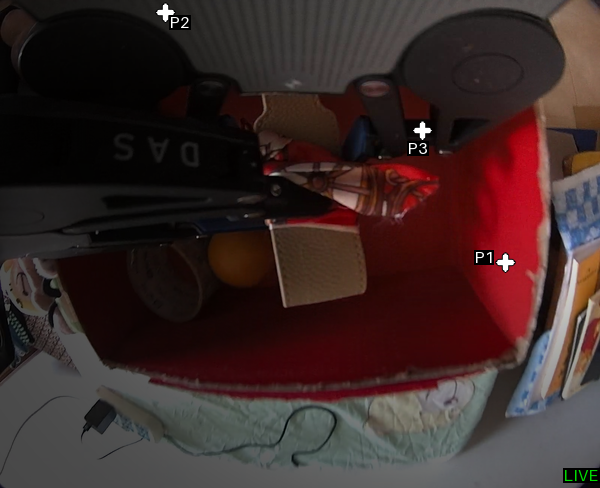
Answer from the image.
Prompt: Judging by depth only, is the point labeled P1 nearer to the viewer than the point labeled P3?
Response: No

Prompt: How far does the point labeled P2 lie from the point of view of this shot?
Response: 35 mm

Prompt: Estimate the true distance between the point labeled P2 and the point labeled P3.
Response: 90 mm

